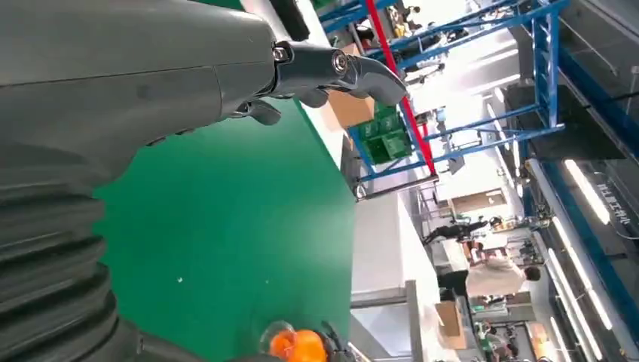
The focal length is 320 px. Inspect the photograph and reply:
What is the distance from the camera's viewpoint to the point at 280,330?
53.6 centimetres

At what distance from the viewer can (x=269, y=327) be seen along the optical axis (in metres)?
0.542
